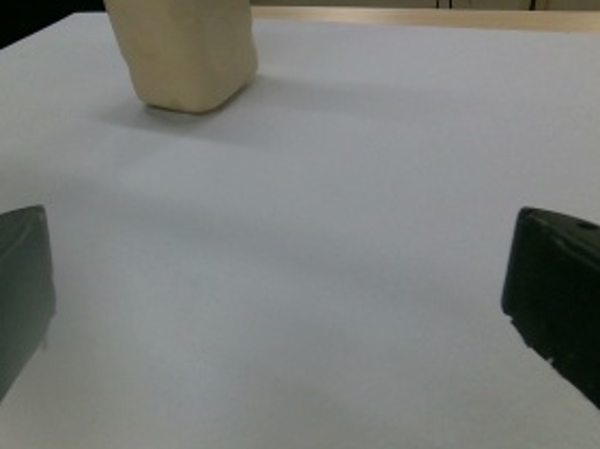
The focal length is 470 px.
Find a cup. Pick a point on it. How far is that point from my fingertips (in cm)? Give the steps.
Where the fingertips would meet: pixel (270, 217), depth ~ 11.2 cm
Cup: pixel (183, 26), depth ~ 29.9 cm
Ahead = object depth - fingertip depth = 29.9 - 11.2 = 18.7 cm
Right of the fingertips ~ -4.1 cm
Down from the fingertips ~ -11.1 cm
Distance = sqrt(ahead**2 + right**2 + down**2) = sqrt(18.7**2 + (-4.1)**2 + (-11.1)**2) = 22.1 cm
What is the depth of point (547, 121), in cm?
26.1
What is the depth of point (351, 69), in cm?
35.7
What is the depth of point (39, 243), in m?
0.08
